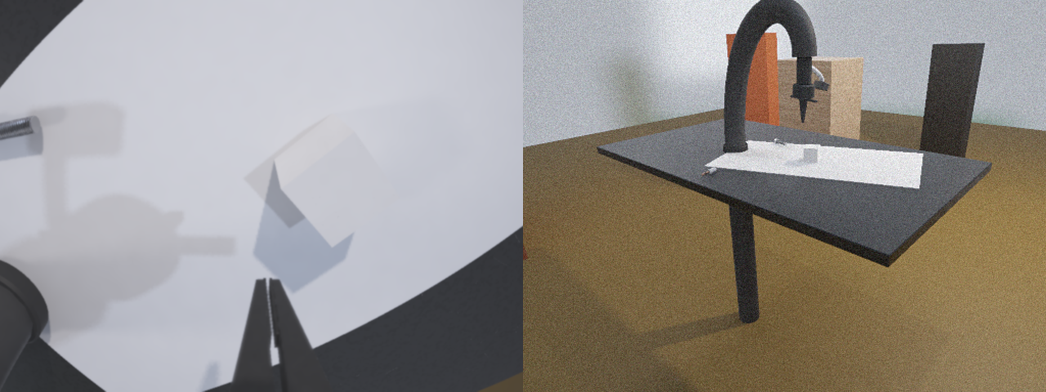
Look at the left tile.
[request] How far must I translate sideways so my jaws align with the bolt at pixel x=0, y=132? Use a full sentence.
[reply] The side-to-side move that centers the gripper on the bolt at pixel x=0, y=132 is 16.8 cm left.
[request] What's the approach-axis offset to the bolt at pixel x=0, y=132 from the fingertips? Use a full sentence.
[reply] The forward distance from the fingertips along the gripper's axis to the bolt at pixel x=0, y=132 is 10.3 cm.
